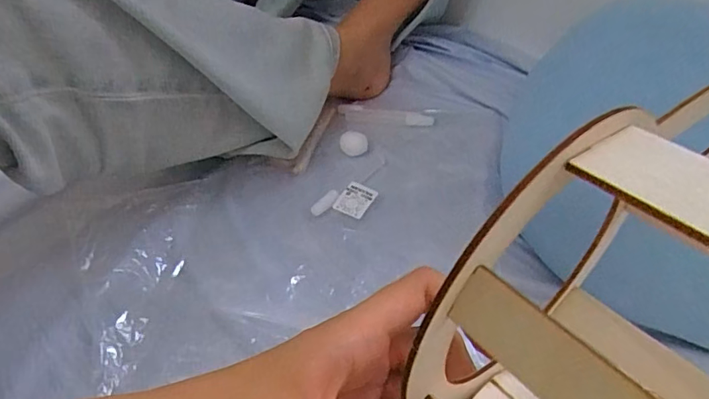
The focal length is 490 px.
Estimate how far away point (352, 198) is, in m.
0.463
